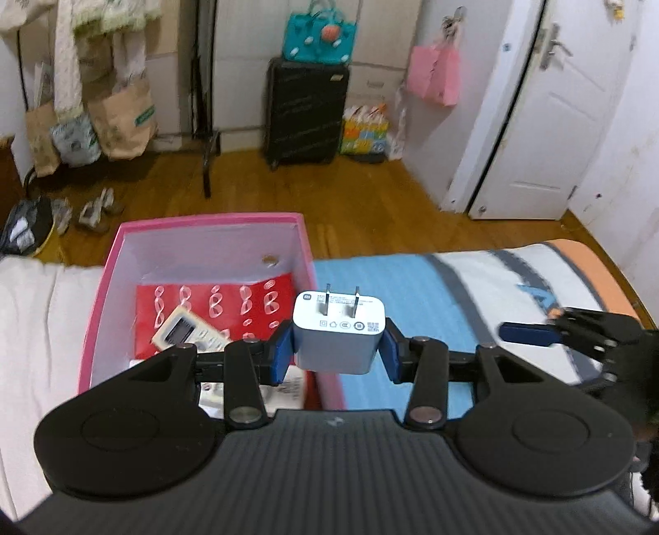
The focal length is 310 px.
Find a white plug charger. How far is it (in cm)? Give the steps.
Position in the image: (337, 335)
Edge pixels: (293, 324), (379, 339)
Apparent size = √((379 - 293)² + (339 - 324)²) = 87 px
Actual size ≈ 3.9 cm
Depth = focal length · actual size / apparent size = 310 · 3.9 / 87 = 13.9 cm
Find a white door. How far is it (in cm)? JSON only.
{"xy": [547, 123], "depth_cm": 107.5}
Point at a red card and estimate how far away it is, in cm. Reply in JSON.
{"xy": [247, 305], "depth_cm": 35.4}
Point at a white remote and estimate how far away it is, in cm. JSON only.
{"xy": [187, 331], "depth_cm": 29.9}
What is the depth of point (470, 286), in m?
0.444
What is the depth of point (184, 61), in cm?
120.3
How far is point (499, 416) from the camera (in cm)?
5.2
